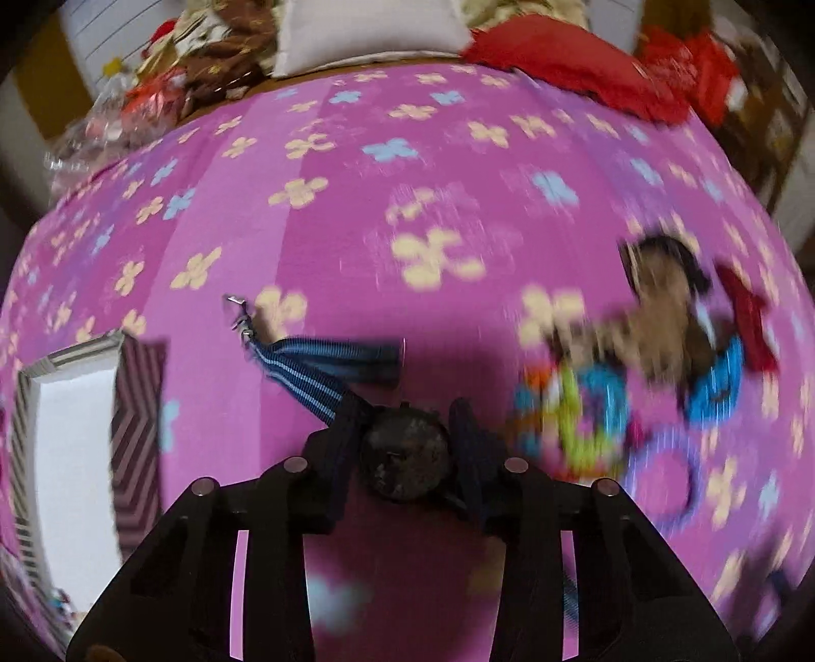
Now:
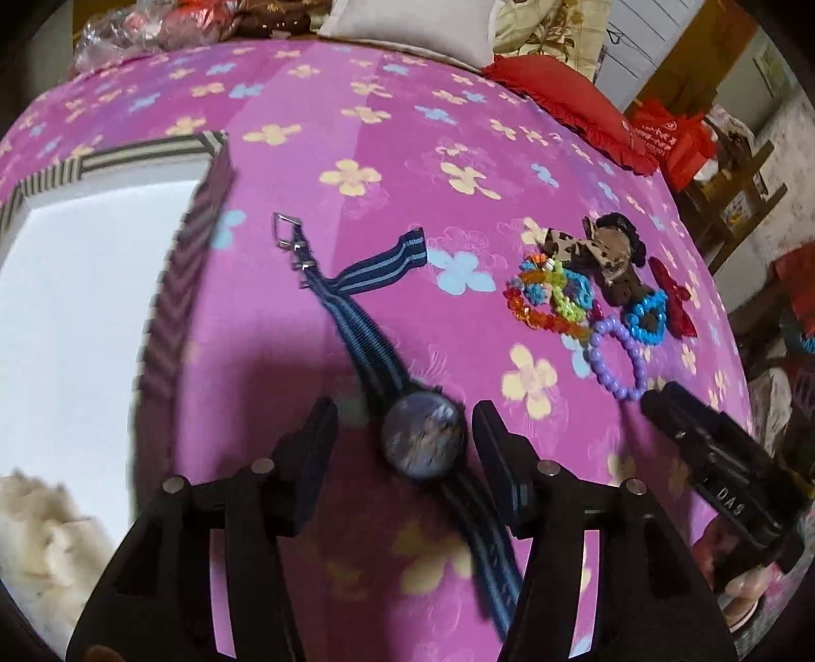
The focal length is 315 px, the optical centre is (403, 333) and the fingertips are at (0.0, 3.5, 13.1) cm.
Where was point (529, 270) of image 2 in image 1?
[524, 409]
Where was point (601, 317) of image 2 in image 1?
[645, 436]
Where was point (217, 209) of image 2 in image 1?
[153, 405]
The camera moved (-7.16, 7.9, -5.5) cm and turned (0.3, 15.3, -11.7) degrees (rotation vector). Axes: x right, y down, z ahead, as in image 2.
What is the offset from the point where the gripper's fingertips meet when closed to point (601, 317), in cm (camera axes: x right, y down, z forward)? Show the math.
Match in image 1: (645, 436)
Lens distortion: too large to triangulate
Depth by eye ≈ 19.3 cm
Right of the camera ≈ 14.2 cm
Down from the camera ≈ -1.1 cm
Offset = (right, down, depth) − fingertips = (14.2, -1.1, 19.3) − (0.0, 3.5, 13.1) = (14.2, -4.6, 6.2) cm
Would the fingertips close on that exact spot? no
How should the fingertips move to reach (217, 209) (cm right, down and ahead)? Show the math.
Match in image 1: (153, 405)
Lens distortion: too large to triangulate
Depth by eye ≈ 14.4 cm
Right of the camera ≈ -10.4 cm
Down from the camera ≈ -7.0 cm
Offset = (right, down, depth) − fingertips = (-10.4, -7.0, 14.4) − (0.0, 3.5, 13.1) = (-10.4, -10.5, 1.3) cm
Would the fingertips close on that exact spot? no
